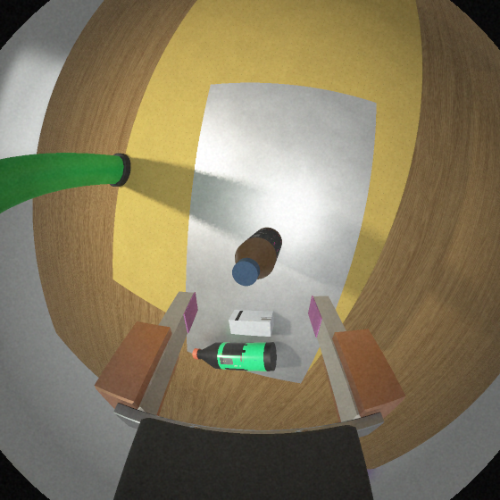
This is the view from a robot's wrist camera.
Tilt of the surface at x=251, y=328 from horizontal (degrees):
0
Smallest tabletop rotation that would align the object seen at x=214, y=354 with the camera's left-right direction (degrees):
13
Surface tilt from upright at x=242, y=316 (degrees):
1
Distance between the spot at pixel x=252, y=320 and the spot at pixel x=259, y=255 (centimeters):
19.9
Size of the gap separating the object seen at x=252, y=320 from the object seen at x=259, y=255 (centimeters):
12.4
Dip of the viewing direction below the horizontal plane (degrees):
70
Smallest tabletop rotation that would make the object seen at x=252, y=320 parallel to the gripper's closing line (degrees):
7
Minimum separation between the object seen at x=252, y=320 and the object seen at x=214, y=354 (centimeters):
3.3
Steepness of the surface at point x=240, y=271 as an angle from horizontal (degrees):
0
